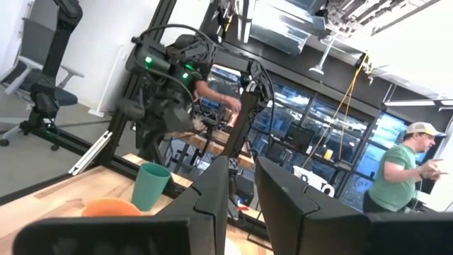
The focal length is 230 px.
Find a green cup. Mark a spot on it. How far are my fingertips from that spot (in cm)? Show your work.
Where the fingertips would meet: at (247, 164), depth ≈ 10.9 cm
Green cup: at (153, 176), depth ≈ 53.8 cm
Ahead = object depth − fingertip depth = 53.8 − 10.9 = 42.9 cm
Right of the fingertips ≈ -17.9 cm
Down from the fingertips ≈ 10.2 cm
Straight-line distance = √(ahead² + right² + down²) = √(42.9² + (-17.9)² + 10.2²) = 47.6 cm
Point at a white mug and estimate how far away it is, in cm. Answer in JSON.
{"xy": [312, 176], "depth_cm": 51.1}
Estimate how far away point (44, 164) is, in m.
2.066
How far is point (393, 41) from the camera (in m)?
3.287
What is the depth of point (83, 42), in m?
3.507
